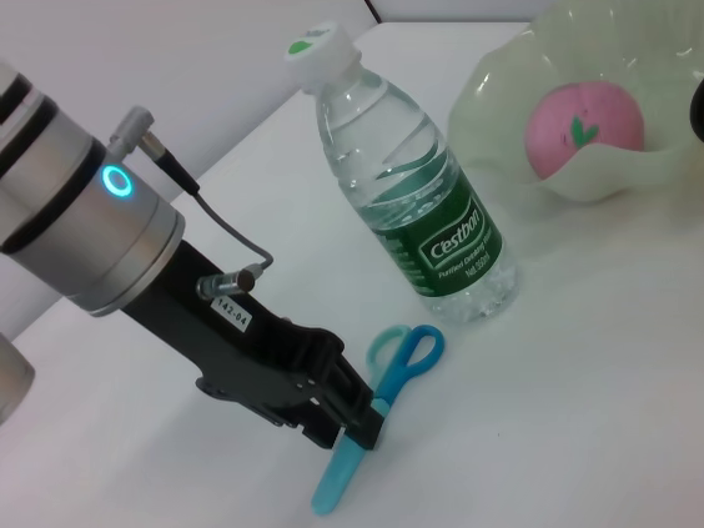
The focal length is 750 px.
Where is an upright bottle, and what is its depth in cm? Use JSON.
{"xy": [406, 189], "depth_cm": 36.1}
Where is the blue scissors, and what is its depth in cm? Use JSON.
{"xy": [376, 401], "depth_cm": 41.2}
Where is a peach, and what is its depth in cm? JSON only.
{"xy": [586, 125], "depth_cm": 43.0}
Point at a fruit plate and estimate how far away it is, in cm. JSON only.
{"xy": [499, 95], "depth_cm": 53.3}
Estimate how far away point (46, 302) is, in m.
0.805
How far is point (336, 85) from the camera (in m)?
0.341
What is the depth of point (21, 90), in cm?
26.2
